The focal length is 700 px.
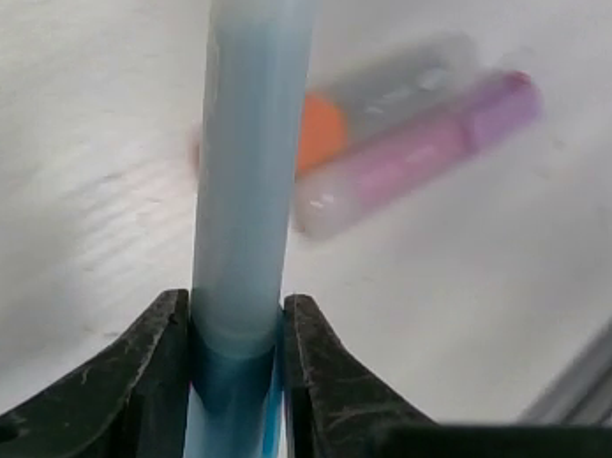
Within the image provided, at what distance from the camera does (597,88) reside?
0.373 m

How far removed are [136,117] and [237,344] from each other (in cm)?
11.0

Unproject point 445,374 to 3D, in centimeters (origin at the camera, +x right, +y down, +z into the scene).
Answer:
(6.2, 6.5, 31.2)

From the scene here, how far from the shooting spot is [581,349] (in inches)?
15.01

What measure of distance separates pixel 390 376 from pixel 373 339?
20 millimetres

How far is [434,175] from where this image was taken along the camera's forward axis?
0.293 m

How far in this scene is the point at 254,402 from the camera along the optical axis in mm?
133

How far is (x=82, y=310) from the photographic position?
0.673 feet

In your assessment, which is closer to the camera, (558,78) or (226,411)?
(226,411)

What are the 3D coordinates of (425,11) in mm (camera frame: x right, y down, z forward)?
(49, -90, 289)

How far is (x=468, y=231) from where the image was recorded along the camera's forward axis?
1.034 feet

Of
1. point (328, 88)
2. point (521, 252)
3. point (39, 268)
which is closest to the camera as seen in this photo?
point (39, 268)

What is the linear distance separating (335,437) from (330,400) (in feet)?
0.048

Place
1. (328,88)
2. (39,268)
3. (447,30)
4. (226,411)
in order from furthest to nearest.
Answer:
(447,30), (328,88), (39,268), (226,411)

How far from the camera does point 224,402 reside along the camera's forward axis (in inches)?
5.18

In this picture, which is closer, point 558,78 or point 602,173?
point 558,78

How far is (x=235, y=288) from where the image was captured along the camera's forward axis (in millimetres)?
123

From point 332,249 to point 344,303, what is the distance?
0.074 feet

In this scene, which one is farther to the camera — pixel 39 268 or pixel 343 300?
pixel 343 300

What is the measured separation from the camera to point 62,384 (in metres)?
0.092

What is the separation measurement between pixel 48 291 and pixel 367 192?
122 millimetres

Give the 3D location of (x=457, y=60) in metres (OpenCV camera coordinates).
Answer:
(0.065, -0.072, 0.303)

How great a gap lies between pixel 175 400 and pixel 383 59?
0.190 m
